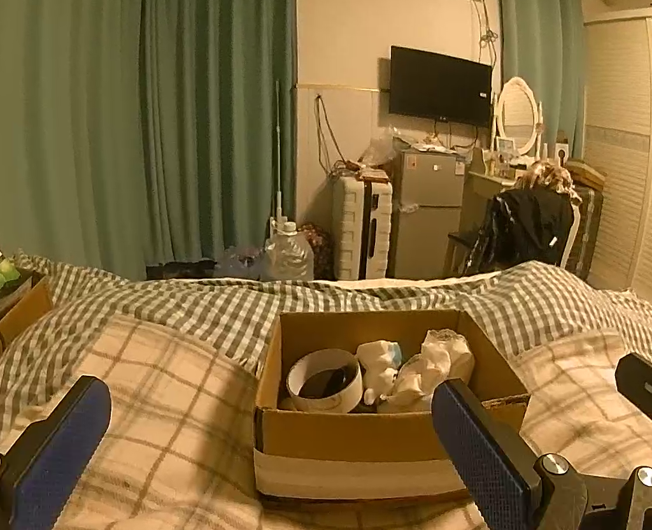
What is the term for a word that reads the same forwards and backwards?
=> Such a word is called a palindrome.
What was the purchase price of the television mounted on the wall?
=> The photo cannot show its price.
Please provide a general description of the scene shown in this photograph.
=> The photograph shows a lived-in room viewed from over a bed covered with checked and plaid fabric, on which a cardboard box holding a roll of tape and some white items rests. In the background are green curtains, a pale suitcase, a small refrigerator, a wall-mounted television, and an oval mirror. Parts of a gripper are visible at the lower edges of the image.
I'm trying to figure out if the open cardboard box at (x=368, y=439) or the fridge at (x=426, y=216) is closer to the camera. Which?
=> the open cardboard box
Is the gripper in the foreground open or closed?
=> The gripper is open, with its jaws set widely apart.
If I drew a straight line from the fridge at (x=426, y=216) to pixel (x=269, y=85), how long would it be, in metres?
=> approx. 1.20 metres
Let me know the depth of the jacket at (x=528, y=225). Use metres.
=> approx. 1.42 metres
